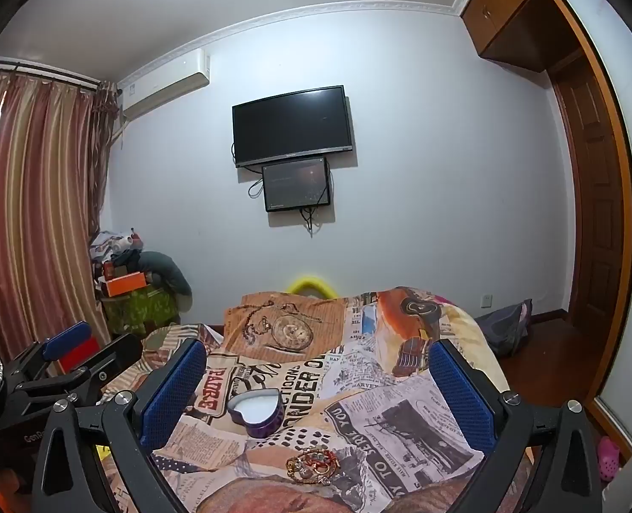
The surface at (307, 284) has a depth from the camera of 1.6 m.
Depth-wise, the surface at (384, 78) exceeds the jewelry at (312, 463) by 1.1 m.
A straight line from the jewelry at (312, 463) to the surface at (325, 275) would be 1.4 m long.
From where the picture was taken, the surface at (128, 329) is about 1.4 m away.
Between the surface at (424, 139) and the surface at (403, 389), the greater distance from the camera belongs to the surface at (424, 139).
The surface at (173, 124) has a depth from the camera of 1.6 m.
